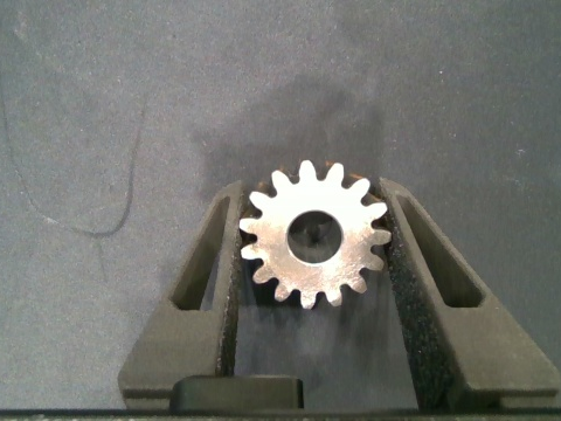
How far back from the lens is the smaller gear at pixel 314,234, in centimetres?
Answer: Somewhere near 11.9 cm.
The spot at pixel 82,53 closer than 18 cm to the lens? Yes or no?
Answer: Yes
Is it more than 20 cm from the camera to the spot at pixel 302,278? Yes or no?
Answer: No
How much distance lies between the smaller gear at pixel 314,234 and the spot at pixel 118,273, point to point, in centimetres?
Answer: My estimate is 7.1 cm.
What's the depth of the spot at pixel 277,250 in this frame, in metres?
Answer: 0.105 m from the camera.
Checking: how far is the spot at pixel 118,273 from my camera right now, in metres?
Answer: Approximately 0.133 m.
